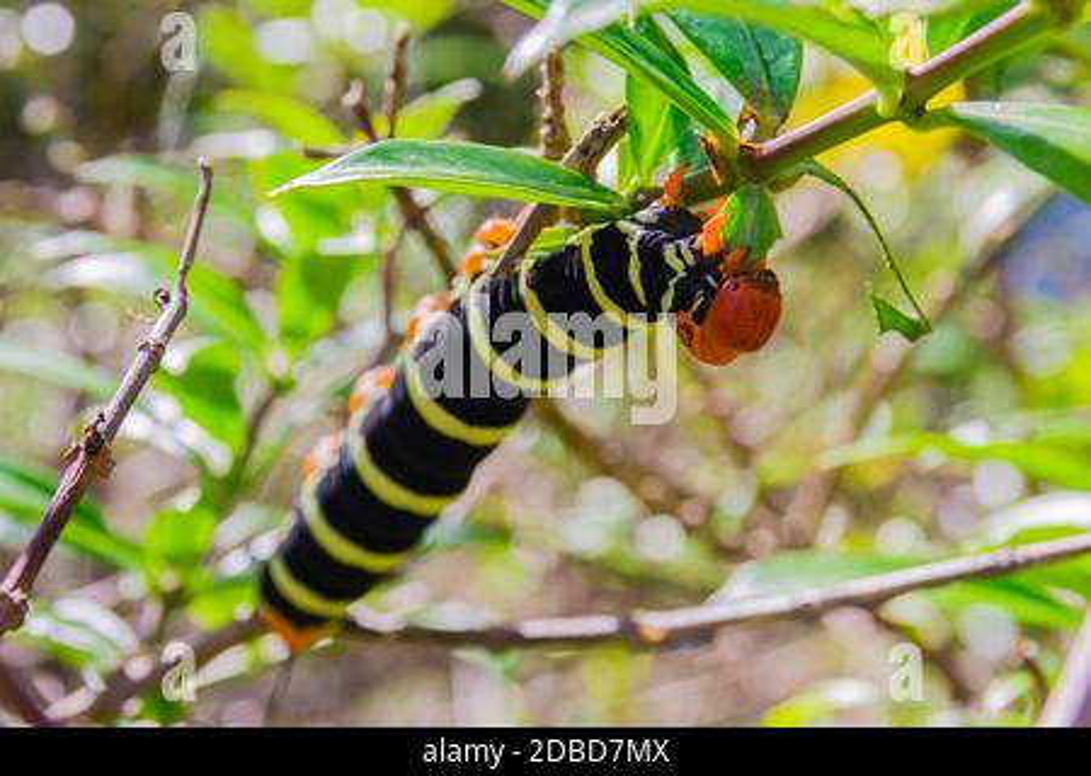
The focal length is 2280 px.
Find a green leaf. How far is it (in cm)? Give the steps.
Location: (464, 173)
Edge pixels: (280, 187), (624, 200)
Size in pixels = sqrt((624 - 280)^2 + (200 - 187)^2) = 344 px
Actual size ≈ 6.2 cm
Distance = focal length * actual size / size in pixels = 2280 * 6.2 / 344 = 41.1 cm
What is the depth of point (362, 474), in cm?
53.8
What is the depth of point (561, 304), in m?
0.472
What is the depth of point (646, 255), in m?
0.448
